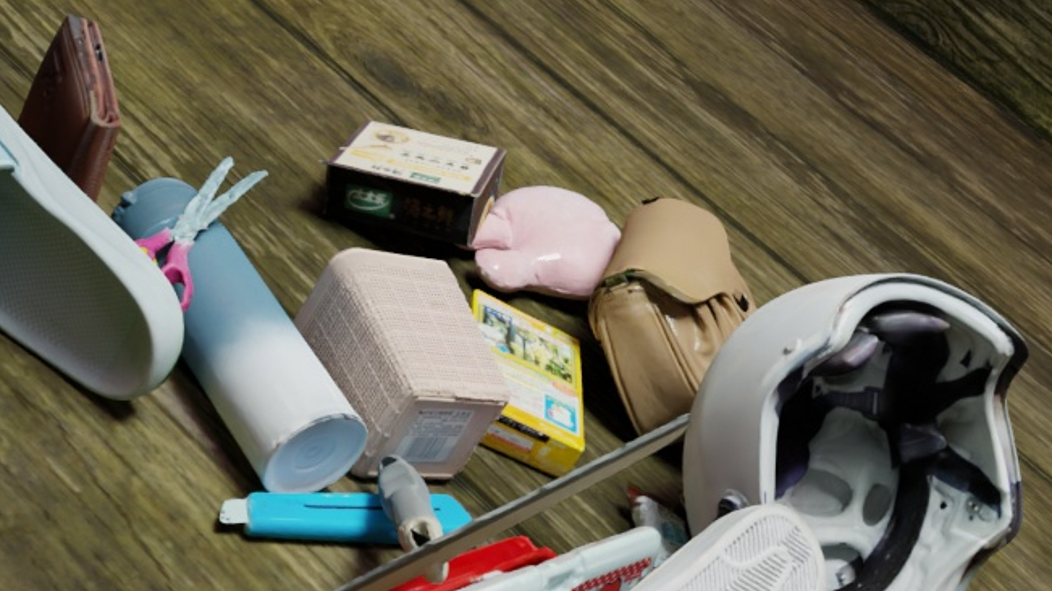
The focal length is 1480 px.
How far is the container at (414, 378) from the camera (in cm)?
88.0
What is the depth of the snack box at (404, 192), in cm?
108.8
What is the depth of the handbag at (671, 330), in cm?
109.2
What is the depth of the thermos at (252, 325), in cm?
84.7
